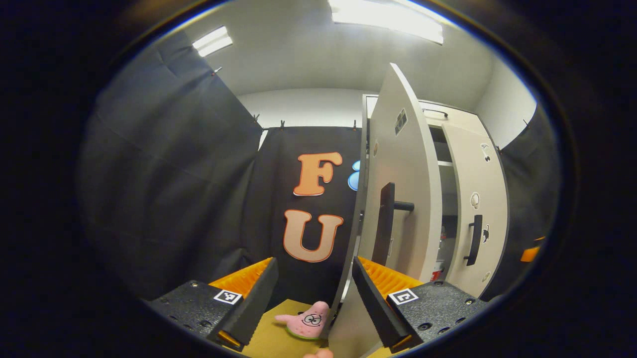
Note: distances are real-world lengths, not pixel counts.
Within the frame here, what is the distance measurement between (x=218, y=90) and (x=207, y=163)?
43.5 cm

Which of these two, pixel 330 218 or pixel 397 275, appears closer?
pixel 397 275

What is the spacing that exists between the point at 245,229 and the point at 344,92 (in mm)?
1876

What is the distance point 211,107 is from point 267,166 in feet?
1.791

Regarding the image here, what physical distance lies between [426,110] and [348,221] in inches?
26.96

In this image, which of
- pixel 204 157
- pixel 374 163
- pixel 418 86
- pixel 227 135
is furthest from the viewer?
pixel 418 86

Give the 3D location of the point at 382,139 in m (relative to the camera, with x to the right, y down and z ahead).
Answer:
(0.141, -0.101, 0.310)

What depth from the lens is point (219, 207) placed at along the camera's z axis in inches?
25.24

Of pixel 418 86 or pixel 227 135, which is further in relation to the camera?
pixel 418 86

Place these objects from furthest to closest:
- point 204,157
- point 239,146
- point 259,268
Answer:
point 239,146
point 204,157
point 259,268

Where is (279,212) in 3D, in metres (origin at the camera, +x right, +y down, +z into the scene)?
(-0.207, 0.198, 0.858)

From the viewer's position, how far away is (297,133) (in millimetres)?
1075

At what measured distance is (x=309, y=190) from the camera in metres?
0.884

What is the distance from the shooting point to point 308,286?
2.295ft

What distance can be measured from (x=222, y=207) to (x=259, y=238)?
0.939ft

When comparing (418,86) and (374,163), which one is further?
(418,86)

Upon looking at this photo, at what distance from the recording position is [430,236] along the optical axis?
0.355 feet

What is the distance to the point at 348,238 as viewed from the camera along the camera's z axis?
764 mm

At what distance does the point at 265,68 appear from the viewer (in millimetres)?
1501

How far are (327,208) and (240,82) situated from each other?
236.6cm

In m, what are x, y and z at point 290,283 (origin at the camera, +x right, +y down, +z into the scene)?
(-0.147, 0.652, 0.713)

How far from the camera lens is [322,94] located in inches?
64.60

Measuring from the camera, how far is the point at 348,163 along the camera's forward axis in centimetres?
91.6
